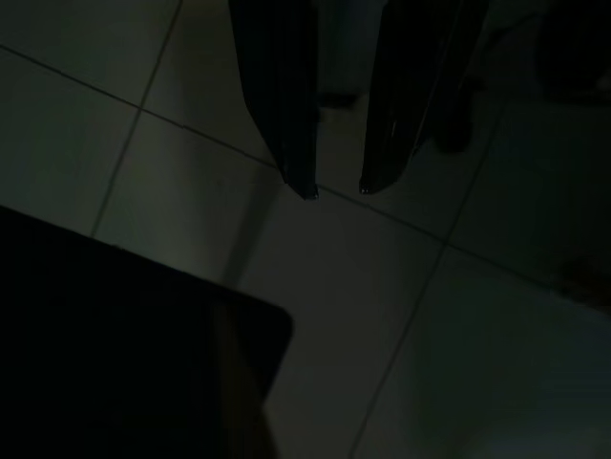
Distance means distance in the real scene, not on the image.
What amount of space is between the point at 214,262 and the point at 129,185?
0.635ft

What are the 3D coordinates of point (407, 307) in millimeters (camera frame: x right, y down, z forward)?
(195, 137, 730)

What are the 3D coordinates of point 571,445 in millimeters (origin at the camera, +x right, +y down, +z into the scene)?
(592, 465, 841)

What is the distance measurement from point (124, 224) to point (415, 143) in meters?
0.66

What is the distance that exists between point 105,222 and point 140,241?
6.7cm

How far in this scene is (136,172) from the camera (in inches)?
25.32

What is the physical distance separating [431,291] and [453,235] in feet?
0.37

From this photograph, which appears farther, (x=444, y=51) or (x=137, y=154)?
(x=137, y=154)

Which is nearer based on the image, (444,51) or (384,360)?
(444,51)

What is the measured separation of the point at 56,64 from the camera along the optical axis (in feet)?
2.00

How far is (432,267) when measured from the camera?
0.72 metres

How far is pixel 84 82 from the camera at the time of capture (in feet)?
2.02

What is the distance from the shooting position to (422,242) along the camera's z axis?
707 mm

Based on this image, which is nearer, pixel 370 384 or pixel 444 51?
pixel 444 51

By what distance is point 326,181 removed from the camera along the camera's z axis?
2.209ft

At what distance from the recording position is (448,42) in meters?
0.07

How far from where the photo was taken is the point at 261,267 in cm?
68.4

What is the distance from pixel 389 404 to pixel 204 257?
47.3cm

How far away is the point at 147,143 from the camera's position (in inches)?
25.18

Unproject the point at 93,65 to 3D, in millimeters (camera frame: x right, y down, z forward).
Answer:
(-348, -279, 615)

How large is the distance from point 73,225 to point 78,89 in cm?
22.4
